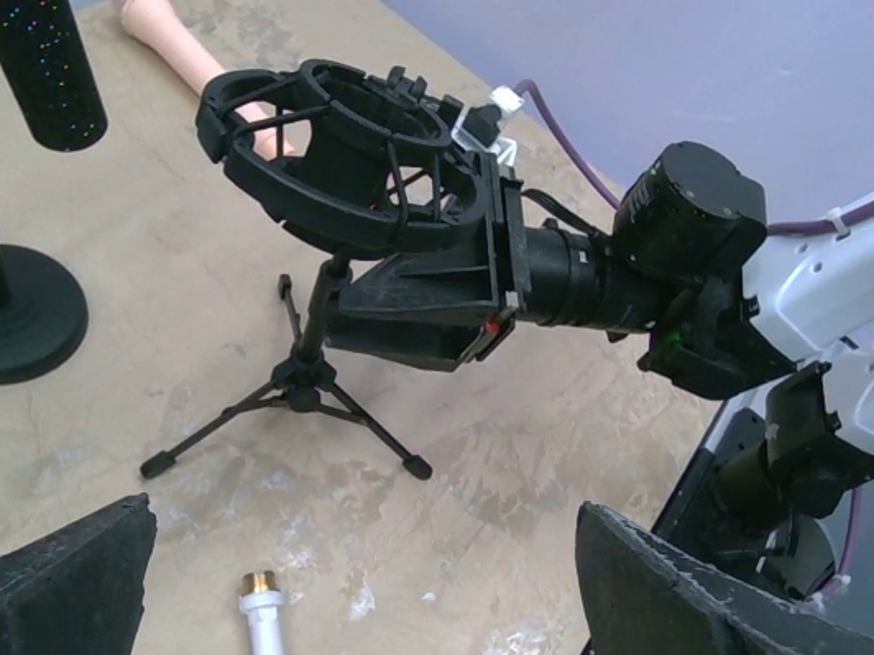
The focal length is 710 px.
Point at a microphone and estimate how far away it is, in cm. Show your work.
Location: (46, 94)
Edge pixels: (9, 83), (84, 49)
Size in pixels = √((84 − 9)² + (83 − 49)²) = 82 px
Actual size ≈ 3.8 cm
Distance = focal length × actual size ÷ size in pixels = 710 × 3.8 ÷ 82 = 32.9 cm
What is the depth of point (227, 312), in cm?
54.7
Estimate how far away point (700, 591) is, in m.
0.10
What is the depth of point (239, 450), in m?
0.49
